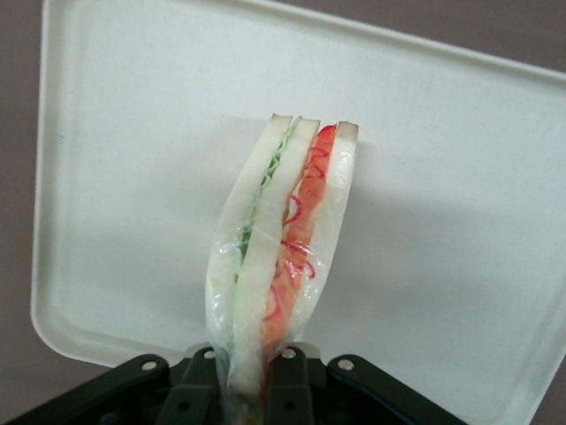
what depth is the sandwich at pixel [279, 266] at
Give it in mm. Somewhere near 128 mm.
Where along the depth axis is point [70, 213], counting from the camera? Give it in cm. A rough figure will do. Point [70, 213] sits about 24 cm away.
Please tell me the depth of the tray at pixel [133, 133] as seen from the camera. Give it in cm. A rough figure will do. Maybe 22 cm.
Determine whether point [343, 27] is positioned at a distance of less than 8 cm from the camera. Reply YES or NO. NO
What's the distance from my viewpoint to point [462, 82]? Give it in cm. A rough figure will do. I'd estimate 21 cm.
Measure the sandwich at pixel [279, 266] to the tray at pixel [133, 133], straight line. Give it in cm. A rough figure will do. The distance is about 16 cm.
